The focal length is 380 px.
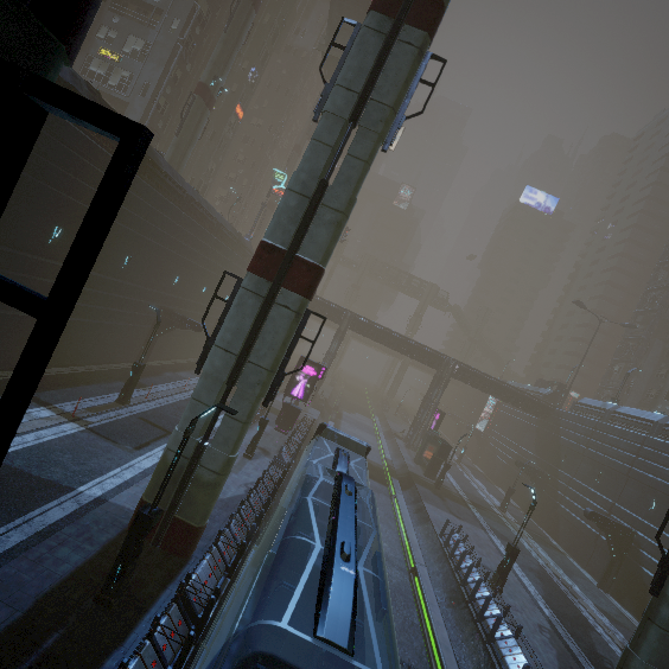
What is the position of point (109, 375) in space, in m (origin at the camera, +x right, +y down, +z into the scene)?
(-14.58, 2.68, 24.50)

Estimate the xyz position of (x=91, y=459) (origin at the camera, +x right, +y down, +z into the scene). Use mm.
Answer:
(-9557, 4940, 14820)

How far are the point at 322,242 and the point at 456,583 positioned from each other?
17983 mm

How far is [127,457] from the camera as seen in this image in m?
16.1

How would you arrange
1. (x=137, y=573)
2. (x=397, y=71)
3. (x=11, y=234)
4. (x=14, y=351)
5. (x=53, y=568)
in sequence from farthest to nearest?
(x=14, y=351)
(x=11, y=234)
(x=397, y=71)
(x=137, y=573)
(x=53, y=568)

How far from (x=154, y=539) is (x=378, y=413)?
59.7 meters

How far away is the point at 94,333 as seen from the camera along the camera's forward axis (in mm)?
23914

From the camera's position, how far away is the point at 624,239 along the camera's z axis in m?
74.3

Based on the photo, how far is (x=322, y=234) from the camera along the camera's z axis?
11.9 meters

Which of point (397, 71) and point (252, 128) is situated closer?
point (397, 71)

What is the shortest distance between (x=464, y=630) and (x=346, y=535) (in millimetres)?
13555

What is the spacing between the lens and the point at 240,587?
889 centimetres

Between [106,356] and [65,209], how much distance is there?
11.5 m

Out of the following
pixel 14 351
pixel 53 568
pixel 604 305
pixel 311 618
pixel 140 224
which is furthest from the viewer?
pixel 604 305

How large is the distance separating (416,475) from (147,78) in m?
42.5

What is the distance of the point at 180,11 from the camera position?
108 feet

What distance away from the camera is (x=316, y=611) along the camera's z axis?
5112mm

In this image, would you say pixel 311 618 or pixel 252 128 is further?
pixel 252 128

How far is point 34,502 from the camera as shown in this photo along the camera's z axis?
37.5 feet

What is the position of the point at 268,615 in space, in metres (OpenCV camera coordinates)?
(-1.09, 4.63, 6.17)

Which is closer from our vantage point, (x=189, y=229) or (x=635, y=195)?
(x=189, y=229)

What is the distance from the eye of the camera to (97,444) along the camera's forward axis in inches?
633

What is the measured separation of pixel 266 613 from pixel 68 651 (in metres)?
5.25
